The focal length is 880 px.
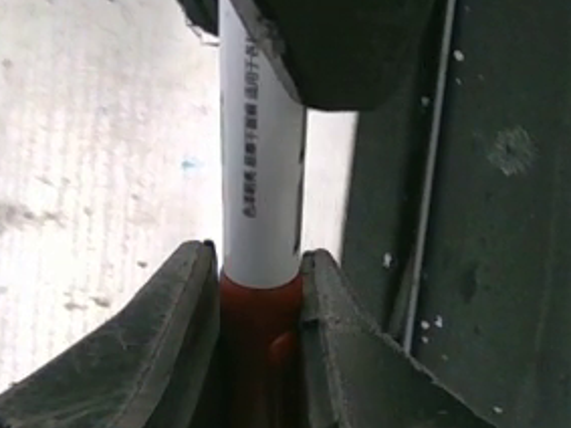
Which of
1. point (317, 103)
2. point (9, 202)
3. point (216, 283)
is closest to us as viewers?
point (317, 103)

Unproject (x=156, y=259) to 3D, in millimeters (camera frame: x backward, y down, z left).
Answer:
(-278, 14, 41)

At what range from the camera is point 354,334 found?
0.334ft

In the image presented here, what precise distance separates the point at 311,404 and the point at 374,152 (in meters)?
0.203

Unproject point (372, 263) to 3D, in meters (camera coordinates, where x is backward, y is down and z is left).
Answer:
(-0.283, 0.016, -0.028)

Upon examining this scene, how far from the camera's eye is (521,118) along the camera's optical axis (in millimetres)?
282

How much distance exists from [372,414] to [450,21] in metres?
0.223

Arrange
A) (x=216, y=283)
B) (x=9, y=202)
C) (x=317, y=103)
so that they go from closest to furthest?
1. (x=317, y=103)
2. (x=216, y=283)
3. (x=9, y=202)

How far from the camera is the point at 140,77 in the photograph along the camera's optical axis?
0.904 ft

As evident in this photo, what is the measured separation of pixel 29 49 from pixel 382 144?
0.382 ft

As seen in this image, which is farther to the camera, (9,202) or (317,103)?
(9,202)

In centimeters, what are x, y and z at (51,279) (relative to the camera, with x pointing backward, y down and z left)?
(-27.7, 2.0, 7.4)

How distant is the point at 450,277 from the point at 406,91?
62 mm

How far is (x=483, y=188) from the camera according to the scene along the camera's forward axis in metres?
0.283

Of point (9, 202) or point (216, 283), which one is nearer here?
point (216, 283)

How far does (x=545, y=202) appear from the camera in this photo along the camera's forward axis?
28.3 centimetres

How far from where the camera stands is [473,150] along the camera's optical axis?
0.928ft

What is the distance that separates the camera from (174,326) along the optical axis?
104 mm

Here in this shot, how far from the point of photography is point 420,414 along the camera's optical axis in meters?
0.080

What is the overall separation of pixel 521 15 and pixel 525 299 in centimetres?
9.2

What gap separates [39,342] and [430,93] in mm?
148

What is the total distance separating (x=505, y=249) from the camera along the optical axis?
28.4 cm
